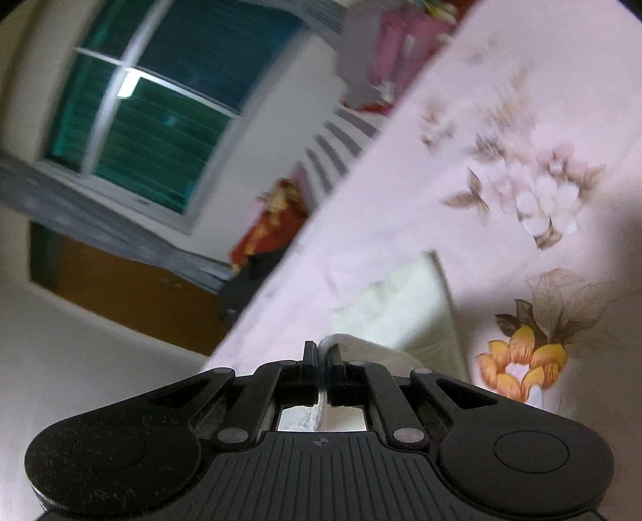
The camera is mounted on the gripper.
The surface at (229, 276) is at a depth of 1.96 m.
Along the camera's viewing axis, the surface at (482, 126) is 0.26 m out.
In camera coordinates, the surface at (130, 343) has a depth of 2.24 m.
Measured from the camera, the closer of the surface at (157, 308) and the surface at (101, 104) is the surface at (101, 104).
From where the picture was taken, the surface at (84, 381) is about 1.72 m away.
